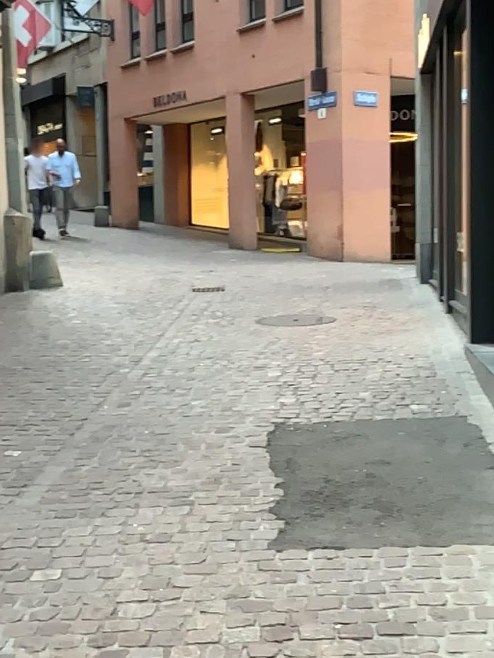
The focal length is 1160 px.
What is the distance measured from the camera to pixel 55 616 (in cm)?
345

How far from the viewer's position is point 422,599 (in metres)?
3.43

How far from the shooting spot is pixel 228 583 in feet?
12.0

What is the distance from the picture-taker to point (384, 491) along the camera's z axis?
455 centimetres

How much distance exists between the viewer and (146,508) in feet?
14.8

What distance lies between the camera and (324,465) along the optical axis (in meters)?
4.99
